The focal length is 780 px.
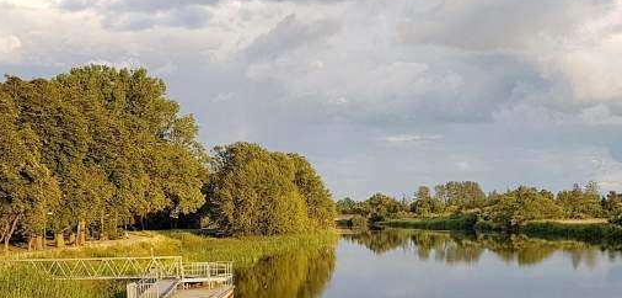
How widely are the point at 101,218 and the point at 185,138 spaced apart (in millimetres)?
15516

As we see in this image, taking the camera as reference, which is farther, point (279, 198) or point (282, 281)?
point (279, 198)

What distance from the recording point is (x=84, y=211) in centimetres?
4430

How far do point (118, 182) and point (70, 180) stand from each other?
559 centimetres

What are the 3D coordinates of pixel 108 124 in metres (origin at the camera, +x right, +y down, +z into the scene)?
(-12.20, -1.45, 48.21)

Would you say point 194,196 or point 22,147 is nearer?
point 22,147

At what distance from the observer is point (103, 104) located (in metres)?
57.1

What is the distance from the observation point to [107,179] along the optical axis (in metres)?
49.3

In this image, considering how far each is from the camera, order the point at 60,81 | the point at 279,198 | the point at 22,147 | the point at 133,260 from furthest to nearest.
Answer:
the point at 279,198 > the point at 60,81 > the point at 133,260 > the point at 22,147

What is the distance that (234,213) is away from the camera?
75.9m

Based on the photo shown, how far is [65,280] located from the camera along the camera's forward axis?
30.7 meters

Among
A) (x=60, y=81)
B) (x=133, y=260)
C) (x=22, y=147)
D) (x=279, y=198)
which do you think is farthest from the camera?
(x=279, y=198)

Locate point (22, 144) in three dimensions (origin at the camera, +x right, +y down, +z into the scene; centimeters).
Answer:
(-1339, -20, 3736)

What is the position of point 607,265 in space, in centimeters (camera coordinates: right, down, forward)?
(2086, 818, 5376)

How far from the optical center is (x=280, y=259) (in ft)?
200

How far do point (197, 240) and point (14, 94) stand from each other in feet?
80.2

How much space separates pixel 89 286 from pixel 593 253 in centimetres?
4693

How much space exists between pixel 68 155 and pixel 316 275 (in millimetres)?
16625

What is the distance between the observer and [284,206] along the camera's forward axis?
78285 mm

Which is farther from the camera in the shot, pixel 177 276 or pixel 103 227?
pixel 103 227

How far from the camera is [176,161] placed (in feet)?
201

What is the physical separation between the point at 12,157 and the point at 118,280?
7.52 metres

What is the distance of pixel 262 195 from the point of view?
7755 cm
